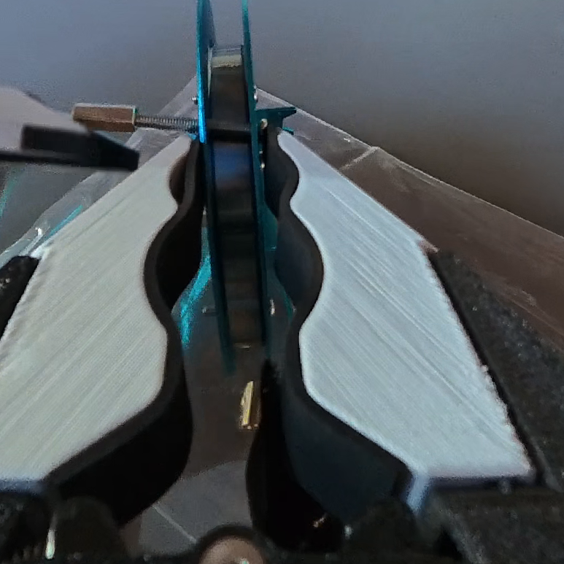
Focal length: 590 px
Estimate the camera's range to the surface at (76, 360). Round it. I'd estimate 8 cm.
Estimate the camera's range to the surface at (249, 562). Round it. I'd estimate 6 cm.
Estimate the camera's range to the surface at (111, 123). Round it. I'd estimate 14 cm.
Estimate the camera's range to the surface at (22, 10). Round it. I'd estimate 31 cm.
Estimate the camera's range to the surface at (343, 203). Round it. I'd estimate 11 cm.
